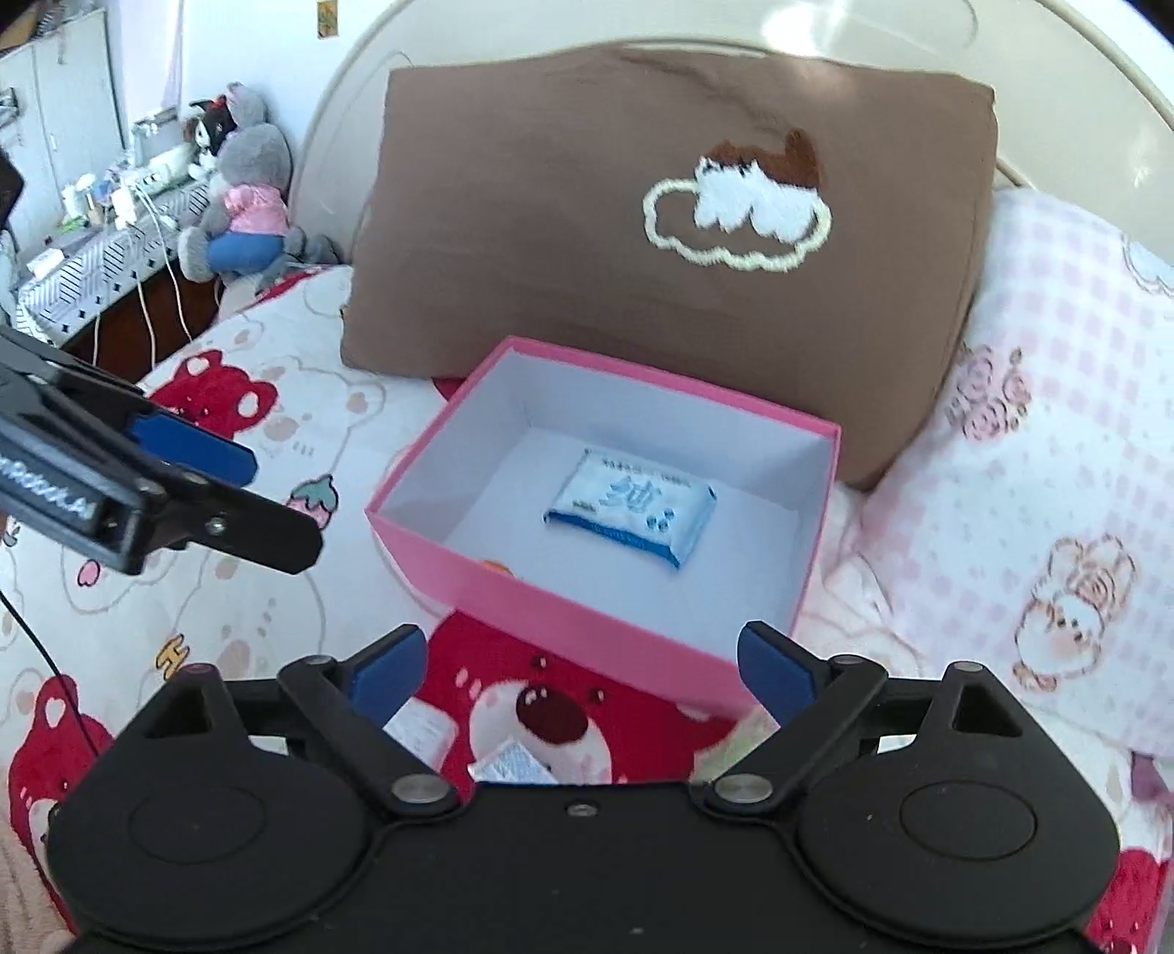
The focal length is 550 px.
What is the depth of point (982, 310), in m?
0.307
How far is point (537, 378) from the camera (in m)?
0.472
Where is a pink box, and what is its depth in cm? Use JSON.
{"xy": [467, 498], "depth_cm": 47.0}
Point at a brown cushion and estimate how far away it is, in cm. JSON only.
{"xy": [536, 194], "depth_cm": 42.7}
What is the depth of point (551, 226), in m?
0.430
